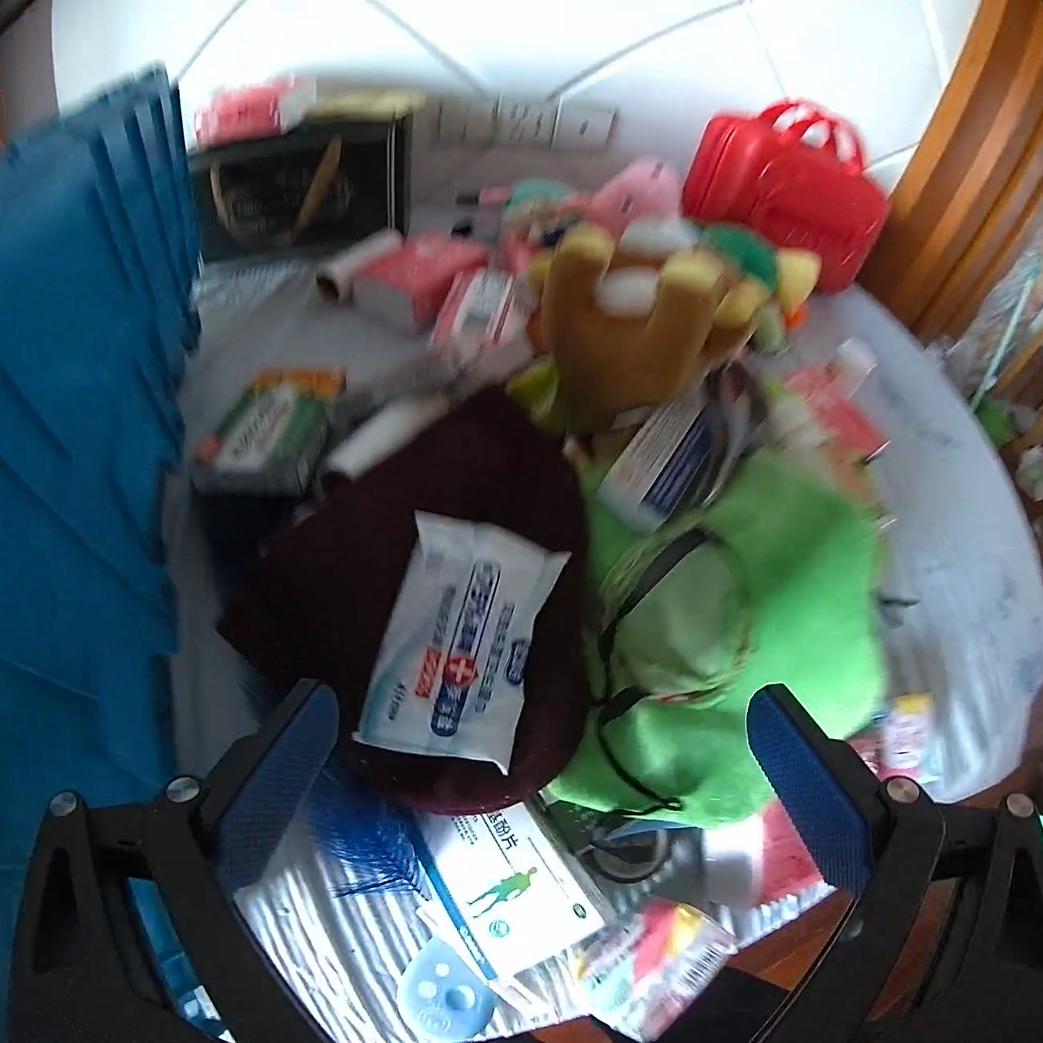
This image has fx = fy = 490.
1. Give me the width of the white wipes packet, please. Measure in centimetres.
6.4 cm
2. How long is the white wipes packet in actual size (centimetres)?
11.1 cm
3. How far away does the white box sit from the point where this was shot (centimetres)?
19.2 cm
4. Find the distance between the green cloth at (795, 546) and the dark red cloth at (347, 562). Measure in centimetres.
20.7 cm
